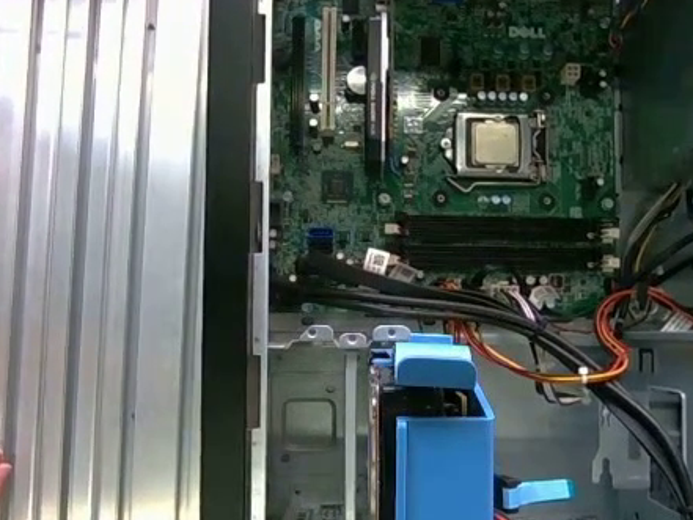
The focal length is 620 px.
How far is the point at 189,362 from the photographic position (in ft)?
1.424

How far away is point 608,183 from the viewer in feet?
1.418

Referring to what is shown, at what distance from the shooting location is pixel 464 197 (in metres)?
0.431

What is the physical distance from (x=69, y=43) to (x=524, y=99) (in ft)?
1.062

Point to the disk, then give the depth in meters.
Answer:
(442, 470), 0.116 meters

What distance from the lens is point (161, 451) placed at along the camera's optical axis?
42.7 cm

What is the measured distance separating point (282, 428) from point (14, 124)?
11.17 inches

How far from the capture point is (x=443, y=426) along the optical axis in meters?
0.116

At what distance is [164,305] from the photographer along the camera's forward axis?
439 mm

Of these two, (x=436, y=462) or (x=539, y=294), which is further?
(x=539, y=294)

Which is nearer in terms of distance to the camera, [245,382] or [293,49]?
[245,382]

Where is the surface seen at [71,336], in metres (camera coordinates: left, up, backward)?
(0.190, -0.054, -0.438)

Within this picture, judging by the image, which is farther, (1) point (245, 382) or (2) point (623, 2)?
(2) point (623, 2)

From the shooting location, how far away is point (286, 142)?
435 millimetres

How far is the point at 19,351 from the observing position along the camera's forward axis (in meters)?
0.437

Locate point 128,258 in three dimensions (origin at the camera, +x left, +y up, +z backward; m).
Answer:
(0.152, 0.000, -0.444)

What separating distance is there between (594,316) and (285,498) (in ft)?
0.791

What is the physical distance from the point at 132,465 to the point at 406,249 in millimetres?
240
